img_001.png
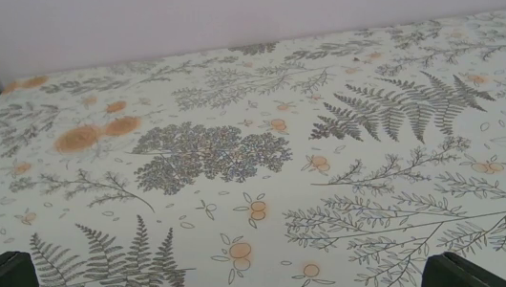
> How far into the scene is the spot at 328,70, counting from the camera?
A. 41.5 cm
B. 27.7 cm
A
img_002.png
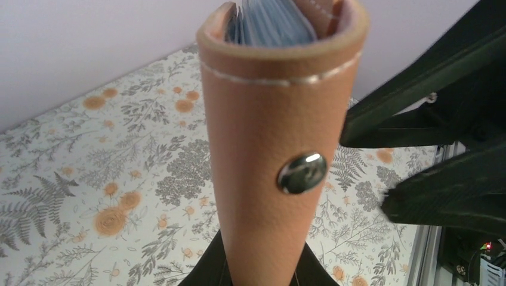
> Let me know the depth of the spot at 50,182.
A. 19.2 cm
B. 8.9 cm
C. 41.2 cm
C
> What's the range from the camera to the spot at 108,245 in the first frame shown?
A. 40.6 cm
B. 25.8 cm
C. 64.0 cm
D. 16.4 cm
B
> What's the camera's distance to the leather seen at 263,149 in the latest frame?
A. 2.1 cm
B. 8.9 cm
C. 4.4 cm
C
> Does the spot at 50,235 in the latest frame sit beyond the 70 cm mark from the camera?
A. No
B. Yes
A
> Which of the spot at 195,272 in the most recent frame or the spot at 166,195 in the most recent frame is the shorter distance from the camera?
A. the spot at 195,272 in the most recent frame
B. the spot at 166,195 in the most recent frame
A
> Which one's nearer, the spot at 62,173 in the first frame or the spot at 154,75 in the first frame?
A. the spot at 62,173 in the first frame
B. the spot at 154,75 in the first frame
A
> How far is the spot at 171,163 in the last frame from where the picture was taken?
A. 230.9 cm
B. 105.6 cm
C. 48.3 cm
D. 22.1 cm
C
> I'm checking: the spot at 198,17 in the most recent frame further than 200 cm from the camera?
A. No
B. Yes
A
